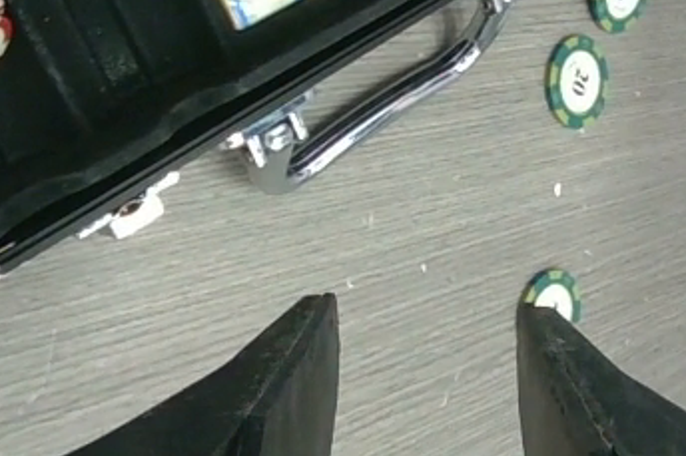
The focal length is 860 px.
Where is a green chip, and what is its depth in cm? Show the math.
Position in the image: (577, 70)
Edges: (576, 34), (576, 128)
Size in pixels = 128 - 34 = 94 px
Real size ≈ 4.0 cm
Depth = focal length * real size / size in pixels = 860 * 4.0 / 94 = 36.6 cm
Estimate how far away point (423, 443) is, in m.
0.335
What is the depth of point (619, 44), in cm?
39.2
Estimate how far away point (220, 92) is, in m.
0.217
